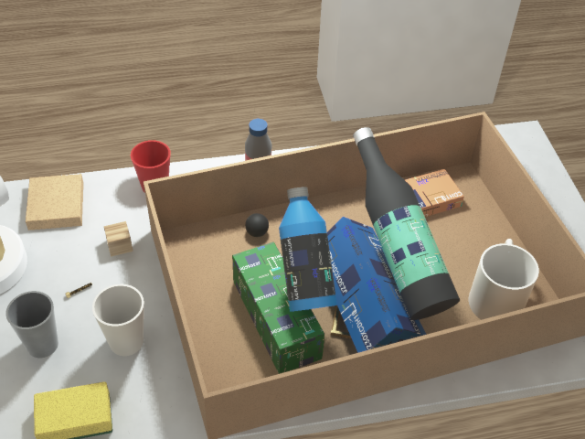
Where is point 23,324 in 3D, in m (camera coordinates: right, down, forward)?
(-0.397, 0.154, 1.213)

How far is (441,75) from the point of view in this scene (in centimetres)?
288.7

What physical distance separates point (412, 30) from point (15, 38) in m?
1.57

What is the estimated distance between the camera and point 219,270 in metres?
1.34

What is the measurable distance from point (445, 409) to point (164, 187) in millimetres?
553

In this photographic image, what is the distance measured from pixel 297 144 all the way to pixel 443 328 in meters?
1.67

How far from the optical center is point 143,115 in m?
2.95

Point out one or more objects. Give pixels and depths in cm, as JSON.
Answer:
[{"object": "box", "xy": [55, 202], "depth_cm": 139.5}, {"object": "cup", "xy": [120, 311], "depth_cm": 123.0}]

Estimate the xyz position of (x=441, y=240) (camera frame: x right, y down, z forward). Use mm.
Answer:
(251, 35, 1391)

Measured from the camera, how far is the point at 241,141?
2.88 metres

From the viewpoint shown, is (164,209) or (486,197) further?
(486,197)

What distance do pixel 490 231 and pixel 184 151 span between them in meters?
1.62

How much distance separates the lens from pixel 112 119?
2.93m

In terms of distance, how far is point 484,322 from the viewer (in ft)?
3.75

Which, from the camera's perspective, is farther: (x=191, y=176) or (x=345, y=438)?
(x=345, y=438)

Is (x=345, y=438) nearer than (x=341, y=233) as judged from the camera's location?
No

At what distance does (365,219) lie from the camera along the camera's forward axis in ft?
4.65

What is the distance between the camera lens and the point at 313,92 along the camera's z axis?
3058mm
